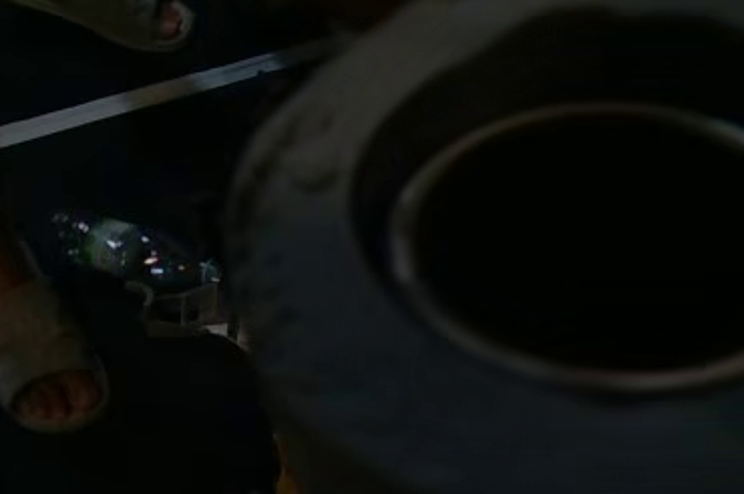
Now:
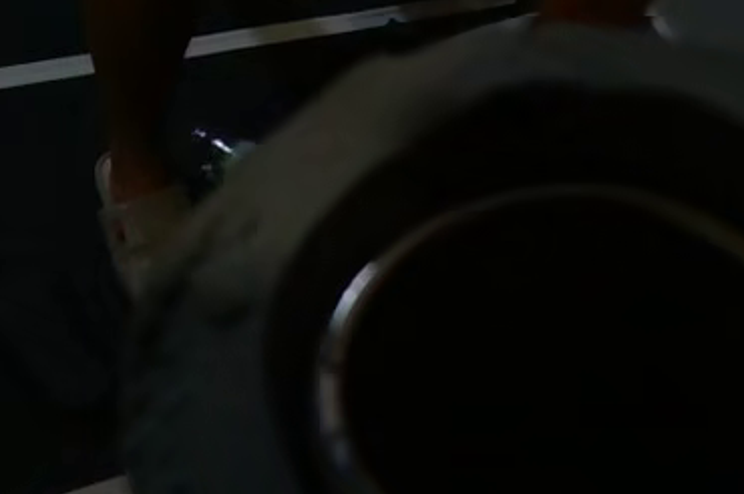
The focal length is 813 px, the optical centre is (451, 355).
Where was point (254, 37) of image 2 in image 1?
[124, 102]
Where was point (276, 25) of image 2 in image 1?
[145, 87]
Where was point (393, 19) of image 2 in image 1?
[263, 69]
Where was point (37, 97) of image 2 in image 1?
out of view
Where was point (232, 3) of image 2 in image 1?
[98, 68]
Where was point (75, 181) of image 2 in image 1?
out of view
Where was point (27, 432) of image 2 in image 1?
out of view
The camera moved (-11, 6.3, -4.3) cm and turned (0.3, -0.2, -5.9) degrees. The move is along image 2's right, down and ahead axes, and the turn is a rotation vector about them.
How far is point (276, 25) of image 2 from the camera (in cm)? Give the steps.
In image 1: (145, 87)
Lens distortion: small
Without the rotation = (145, 87) rotated by (-0.3, 0.2, 5.9) degrees = (178, 62)
Shift in x = 178 - 276 = -98 px
Pixels from centre = 178 - 451 = -273 px
Depth = (focal length · move right - pixels from centre · move ahead) / shift = (813 · (-11) - (-273) · (-4.3)) / (-98) = (-8943 - 1173.9) / (-98) = -10116.9 / (-98) = 103.2 cm
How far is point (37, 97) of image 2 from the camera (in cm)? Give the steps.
In image 1: out of view, so can't triangulate
Depth by eye ≈ 94.7 cm
